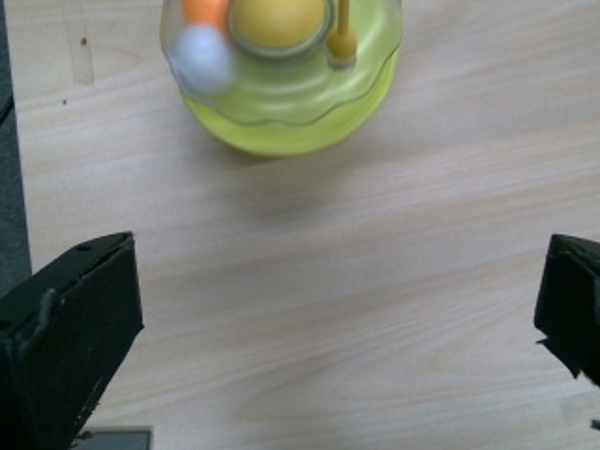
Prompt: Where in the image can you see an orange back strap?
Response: I don't see an orange back strap.

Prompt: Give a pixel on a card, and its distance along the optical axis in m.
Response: There isn't a card in this view.

Prompt: camera to point x=569, y=87 distance pls
Measure in m.
Response: 0.208 m

Prompt: Camera distance of point x=169, y=252, in m?
Response: 0.178 m

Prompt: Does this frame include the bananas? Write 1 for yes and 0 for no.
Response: 0

Prompt: Need depth of the yellow ball at x=278, y=21 from the camera. Measure in m.
Response: 0.133 m

Prompt: Where in the image can you see a white ball?
Response: x=201, y=57

